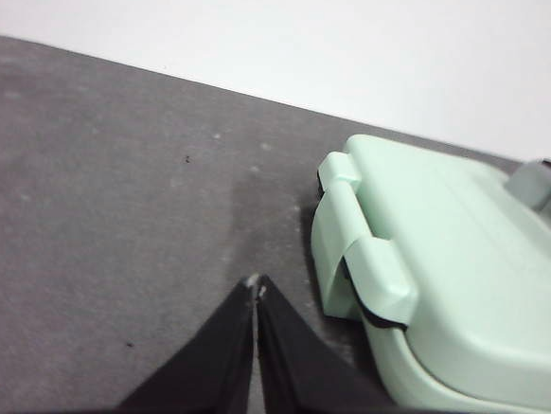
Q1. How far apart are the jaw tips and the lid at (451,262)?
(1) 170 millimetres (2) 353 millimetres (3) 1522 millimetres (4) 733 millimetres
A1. (1) 170 millimetres

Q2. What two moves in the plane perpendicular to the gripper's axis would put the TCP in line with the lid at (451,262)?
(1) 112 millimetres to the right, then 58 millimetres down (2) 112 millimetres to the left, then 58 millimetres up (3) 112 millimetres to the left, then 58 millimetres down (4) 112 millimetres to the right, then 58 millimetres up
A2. (1) 112 millimetres to the right, then 58 millimetres down

